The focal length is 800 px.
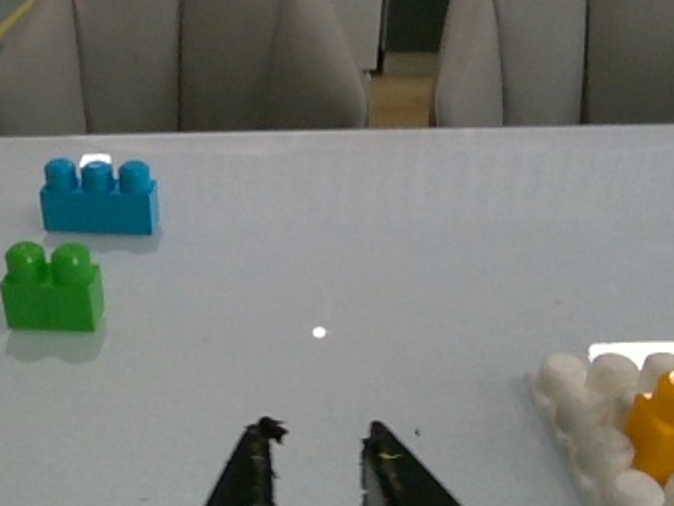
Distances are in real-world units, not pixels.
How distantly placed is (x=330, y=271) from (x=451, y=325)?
0.11 meters

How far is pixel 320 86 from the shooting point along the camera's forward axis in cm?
101.8

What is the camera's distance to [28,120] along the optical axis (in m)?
0.96

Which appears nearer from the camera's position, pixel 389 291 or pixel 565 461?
pixel 565 461

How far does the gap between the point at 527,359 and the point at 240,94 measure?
639mm

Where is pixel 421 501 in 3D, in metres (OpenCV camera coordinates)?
(0.008, 0.025, 0.084)

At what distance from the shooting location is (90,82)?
102.0cm

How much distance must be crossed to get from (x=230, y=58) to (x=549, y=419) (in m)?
0.71

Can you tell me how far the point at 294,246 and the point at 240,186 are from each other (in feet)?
0.41

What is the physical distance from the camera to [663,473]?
43.0cm

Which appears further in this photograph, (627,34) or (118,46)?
(627,34)

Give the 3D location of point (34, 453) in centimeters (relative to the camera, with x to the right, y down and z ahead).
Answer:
(-17.1, 11.4, 43.2)

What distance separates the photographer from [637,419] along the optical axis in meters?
0.44

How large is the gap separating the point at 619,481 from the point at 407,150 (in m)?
0.49

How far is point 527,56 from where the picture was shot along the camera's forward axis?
44.85 inches

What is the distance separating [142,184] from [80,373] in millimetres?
195

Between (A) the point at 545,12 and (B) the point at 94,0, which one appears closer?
(B) the point at 94,0

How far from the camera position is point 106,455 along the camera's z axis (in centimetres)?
43.5

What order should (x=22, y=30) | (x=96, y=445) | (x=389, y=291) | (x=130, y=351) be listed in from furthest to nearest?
1. (x=22, y=30)
2. (x=389, y=291)
3. (x=130, y=351)
4. (x=96, y=445)

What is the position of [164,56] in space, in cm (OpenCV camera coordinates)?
(-22.8, -25.9, 103.0)

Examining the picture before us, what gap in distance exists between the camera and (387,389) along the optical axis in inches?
19.96

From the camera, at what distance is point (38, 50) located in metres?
0.96

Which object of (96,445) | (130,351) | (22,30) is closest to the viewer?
(96,445)
